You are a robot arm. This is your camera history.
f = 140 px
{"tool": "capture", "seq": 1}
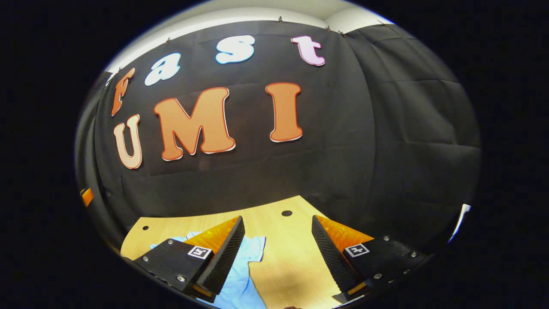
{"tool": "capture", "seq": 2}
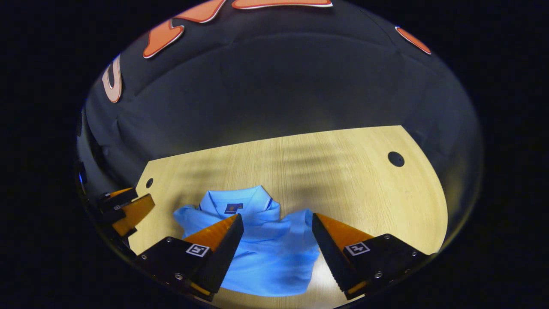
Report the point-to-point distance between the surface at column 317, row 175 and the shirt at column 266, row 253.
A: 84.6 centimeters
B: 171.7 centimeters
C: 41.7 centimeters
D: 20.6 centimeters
D
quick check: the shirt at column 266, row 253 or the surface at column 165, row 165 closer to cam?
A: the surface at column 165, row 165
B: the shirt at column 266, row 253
B
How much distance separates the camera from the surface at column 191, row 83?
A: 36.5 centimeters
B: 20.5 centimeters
B
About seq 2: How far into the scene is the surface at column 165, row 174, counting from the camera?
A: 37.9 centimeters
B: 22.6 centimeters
A
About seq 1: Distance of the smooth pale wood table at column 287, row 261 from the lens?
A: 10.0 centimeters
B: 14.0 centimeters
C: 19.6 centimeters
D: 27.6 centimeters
D
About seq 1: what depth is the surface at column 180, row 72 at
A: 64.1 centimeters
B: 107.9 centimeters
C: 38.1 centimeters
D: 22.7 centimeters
C
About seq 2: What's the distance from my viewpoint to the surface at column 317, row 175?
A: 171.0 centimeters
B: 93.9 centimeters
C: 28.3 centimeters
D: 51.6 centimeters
C
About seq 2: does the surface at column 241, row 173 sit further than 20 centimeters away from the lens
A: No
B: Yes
B
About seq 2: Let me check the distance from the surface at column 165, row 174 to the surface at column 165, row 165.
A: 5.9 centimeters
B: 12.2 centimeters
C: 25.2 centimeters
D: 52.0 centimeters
A
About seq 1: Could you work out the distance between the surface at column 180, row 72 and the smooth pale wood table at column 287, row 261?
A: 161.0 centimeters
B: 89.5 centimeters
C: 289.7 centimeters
B
